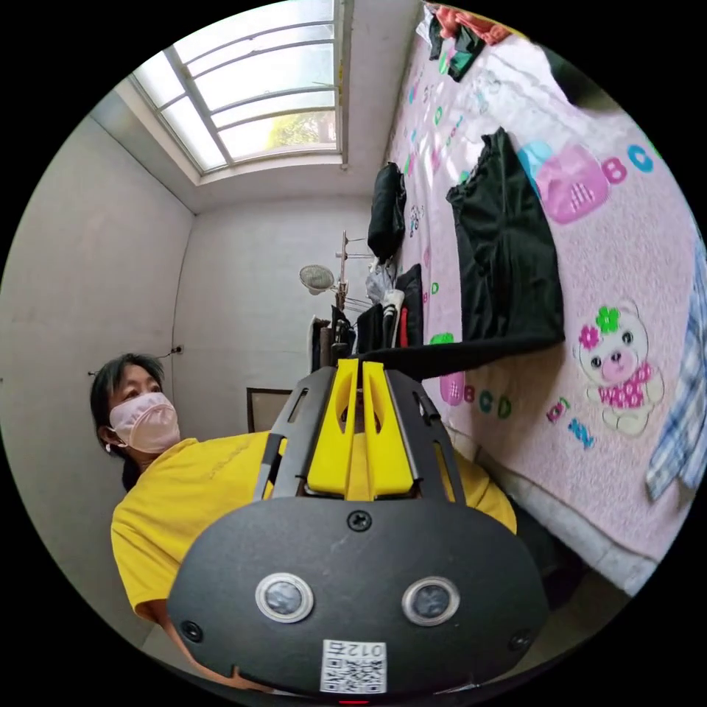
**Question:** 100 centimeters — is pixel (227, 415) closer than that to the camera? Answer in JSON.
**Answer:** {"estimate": false}

